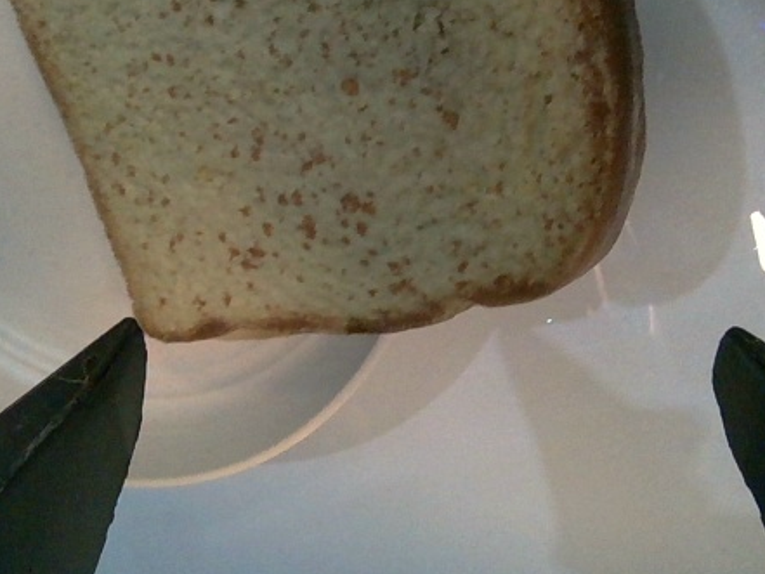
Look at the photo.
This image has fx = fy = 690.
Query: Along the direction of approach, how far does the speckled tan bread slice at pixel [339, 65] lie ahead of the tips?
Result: 47 mm
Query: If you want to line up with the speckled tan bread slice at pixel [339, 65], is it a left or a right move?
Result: Left
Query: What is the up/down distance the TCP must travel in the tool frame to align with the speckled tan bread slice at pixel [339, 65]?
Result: 26 mm up
